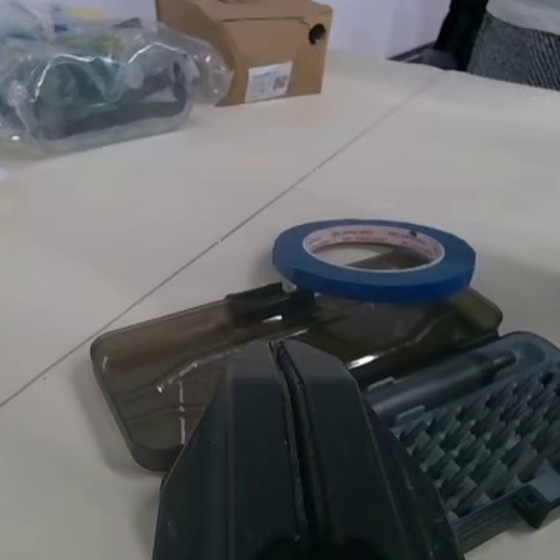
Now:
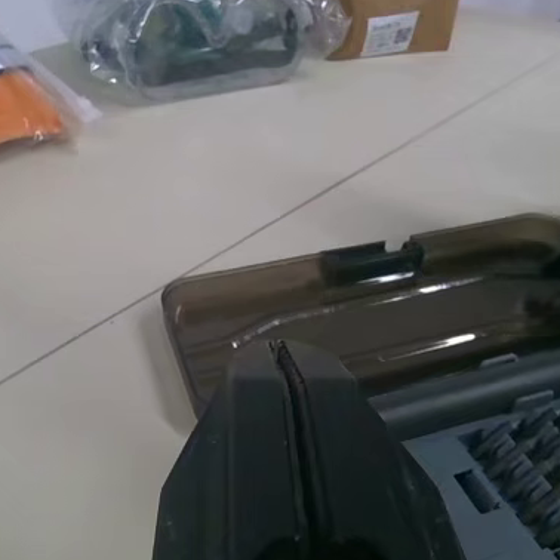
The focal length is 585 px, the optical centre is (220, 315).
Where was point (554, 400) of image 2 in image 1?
[425, 413]
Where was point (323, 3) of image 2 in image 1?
[207, 58]
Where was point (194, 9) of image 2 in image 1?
[88, 67]
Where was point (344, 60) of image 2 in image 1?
[230, 105]
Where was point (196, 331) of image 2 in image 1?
[127, 377]
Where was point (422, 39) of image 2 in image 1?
[298, 84]
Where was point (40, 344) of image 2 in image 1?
out of view
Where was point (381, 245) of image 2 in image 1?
[278, 286]
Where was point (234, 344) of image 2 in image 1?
[159, 389]
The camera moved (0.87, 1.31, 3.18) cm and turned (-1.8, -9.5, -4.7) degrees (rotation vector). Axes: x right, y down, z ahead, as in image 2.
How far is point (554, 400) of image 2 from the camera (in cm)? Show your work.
Match in image 1: (425, 413)
Lens distortion: too large to triangulate
Depth: about 19.1 cm
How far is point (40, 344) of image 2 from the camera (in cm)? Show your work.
Match in image 1: out of view, so can't triangulate
Depth: about 24.2 cm
